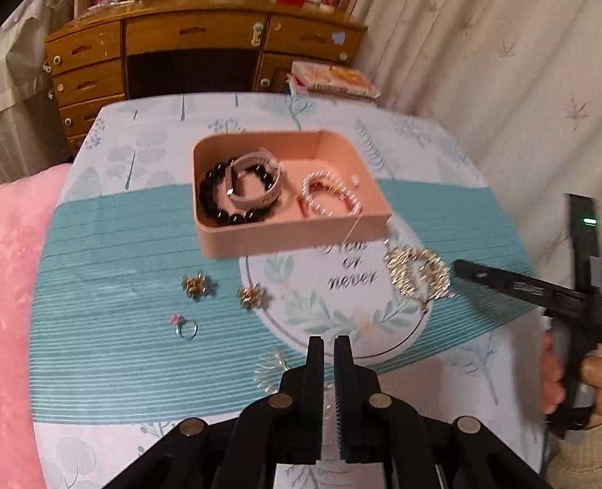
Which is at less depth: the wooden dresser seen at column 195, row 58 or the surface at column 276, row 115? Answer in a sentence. Measured from the camera, the closer of the wooden dresser seen at column 195, row 58 and the surface at column 276, row 115 is the surface at column 276, row 115.
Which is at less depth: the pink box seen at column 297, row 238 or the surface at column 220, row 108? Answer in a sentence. Measured from the camera, the closer of the pink box seen at column 297, row 238 and the surface at column 220, row 108 is the pink box seen at column 297, row 238.
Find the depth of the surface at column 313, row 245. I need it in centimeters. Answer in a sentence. The surface at column 313, row 245 has a depth from the camera of 27.7 cm.
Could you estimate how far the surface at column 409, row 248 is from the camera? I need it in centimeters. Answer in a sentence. The camera sees the surface at column 409, row 248 at a depth of 30.1 cm.
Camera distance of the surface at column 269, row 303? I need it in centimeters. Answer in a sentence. The camera sees the surface at column 269, row 303 at a depth of 23.9 cm.
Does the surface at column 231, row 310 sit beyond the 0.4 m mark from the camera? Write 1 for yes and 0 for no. 0
